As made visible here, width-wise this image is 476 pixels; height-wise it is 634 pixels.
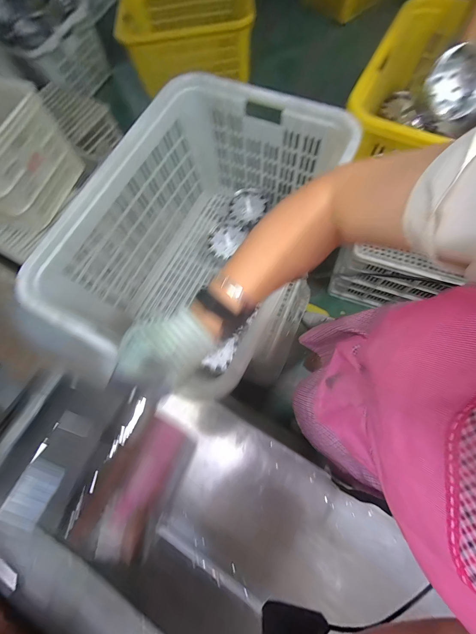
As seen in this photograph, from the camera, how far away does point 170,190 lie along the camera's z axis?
3.274ft

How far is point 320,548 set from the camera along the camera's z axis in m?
0.541

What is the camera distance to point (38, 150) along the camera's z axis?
0.951m

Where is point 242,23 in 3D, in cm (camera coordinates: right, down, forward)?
(2.8, -202.1, 181.5)

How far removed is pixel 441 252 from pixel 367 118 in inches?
29.34

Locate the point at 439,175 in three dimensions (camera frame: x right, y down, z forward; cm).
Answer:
(13.1, -9.3, 17.2)

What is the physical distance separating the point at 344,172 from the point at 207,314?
0.195 metres

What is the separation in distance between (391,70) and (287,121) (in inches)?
28.00

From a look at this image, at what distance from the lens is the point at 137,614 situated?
389mm

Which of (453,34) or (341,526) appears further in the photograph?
(453,34)

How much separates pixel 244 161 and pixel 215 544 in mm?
1183

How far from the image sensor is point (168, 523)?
575 millimetres

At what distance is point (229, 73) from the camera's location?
2107 millimetres

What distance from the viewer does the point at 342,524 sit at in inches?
21.85

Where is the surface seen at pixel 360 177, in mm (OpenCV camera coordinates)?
(114, -130, 245)

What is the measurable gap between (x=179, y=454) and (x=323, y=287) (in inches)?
46.08

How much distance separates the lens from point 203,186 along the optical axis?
113.5 centimetres

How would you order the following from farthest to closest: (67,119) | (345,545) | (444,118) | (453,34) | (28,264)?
(67,119)
(453,34)
(444,118)
(28,264)
(345,545)

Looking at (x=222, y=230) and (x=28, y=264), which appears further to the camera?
(x=222, y=230)

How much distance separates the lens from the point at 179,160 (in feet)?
3.186

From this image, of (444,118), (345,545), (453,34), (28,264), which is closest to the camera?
(345,545)

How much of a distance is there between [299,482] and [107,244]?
84.0 cm
